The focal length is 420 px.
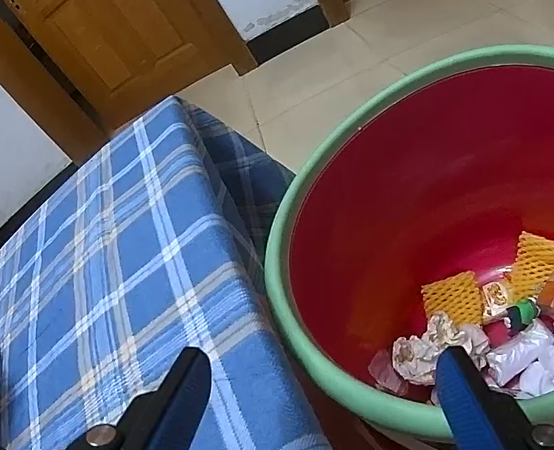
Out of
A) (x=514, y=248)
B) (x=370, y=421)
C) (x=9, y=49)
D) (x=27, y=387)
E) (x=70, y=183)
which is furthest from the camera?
(x=9, y=49)

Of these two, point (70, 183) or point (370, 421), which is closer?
point (370, 421)

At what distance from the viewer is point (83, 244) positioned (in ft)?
1.066

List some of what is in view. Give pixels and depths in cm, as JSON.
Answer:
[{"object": "red bin", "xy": [463, 176], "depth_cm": 32.7}]

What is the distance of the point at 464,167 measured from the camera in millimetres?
320

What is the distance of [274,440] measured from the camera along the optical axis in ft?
0.476

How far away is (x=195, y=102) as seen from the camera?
1.809 m

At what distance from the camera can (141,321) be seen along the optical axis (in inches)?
8.95

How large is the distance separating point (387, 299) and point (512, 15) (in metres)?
1.348

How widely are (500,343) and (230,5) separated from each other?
1617 millimetres

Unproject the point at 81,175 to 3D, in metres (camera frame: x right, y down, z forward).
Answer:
(-0.221, -0.057, 0.431)

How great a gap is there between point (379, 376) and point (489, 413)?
0.243 m

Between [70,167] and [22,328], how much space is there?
1814 mm

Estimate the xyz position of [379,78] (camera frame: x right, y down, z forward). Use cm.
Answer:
(32.3, -47.8, 126.1)

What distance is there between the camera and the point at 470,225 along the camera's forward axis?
36.7 cm

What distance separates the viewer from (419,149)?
0.309 m

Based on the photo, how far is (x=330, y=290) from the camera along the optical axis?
28.9 cm

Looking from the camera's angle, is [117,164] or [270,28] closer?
[117,164]
